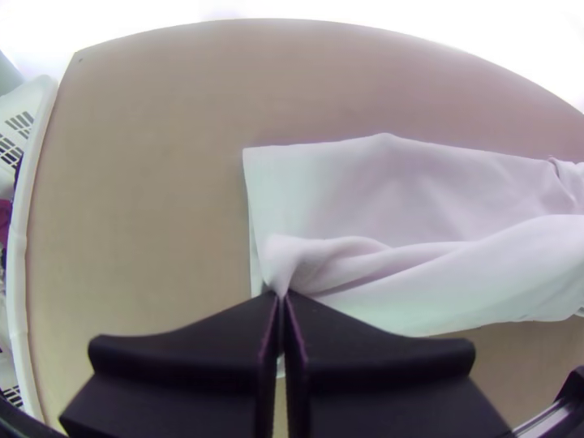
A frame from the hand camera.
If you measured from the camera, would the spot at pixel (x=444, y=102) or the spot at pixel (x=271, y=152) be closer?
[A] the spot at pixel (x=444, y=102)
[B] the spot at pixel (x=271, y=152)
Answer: B
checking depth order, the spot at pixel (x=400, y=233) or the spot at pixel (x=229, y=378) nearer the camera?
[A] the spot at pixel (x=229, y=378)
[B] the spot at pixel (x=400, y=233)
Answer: A
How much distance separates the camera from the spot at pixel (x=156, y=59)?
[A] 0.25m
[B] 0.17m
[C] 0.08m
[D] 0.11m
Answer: A
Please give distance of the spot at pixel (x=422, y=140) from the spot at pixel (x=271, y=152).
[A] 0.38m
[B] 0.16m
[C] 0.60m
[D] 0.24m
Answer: B
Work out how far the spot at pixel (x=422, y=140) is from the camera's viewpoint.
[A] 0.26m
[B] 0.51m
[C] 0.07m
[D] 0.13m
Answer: A
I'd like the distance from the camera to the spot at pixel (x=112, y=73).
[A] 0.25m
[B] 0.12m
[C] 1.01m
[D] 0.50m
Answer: A
